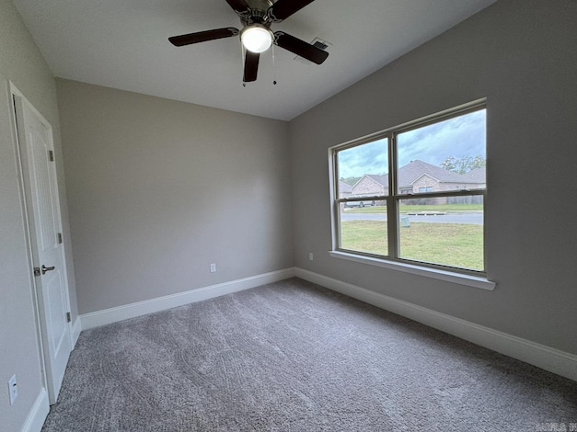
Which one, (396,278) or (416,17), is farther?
(396,278)

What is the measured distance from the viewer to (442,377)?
169 centimetres

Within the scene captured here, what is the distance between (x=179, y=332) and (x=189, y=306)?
67 cm

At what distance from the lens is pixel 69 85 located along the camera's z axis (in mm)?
2517

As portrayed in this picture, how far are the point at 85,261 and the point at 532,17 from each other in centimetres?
453

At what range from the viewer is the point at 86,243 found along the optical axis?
2600 mm

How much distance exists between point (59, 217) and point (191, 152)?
1.60 meters

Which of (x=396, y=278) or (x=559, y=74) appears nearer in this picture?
(x=559, y=74)

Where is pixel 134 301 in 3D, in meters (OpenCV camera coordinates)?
(-1.90, 1.06, 2.87)

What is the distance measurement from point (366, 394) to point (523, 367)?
1233 millimetres

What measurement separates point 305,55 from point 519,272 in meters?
2.37

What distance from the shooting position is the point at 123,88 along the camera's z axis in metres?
2.77

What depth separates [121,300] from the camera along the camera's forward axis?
2795mm

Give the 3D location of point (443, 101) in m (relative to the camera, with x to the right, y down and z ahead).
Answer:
(1.43, -1.06, 2.16)

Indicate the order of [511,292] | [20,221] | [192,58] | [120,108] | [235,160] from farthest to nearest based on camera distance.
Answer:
[235,160] > [120,108] > [192,58] > [511,292] > [20,221]

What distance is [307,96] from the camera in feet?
10.6

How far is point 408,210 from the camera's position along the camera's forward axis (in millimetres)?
2629

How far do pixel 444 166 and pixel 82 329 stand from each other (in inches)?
165

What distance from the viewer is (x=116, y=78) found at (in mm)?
2549

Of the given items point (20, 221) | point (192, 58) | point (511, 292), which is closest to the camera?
point (20, 221)

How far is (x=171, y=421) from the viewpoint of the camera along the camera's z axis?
1427mm

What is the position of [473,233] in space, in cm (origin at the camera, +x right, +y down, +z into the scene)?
(167, 15, 212)

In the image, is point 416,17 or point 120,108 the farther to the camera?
point 120,108
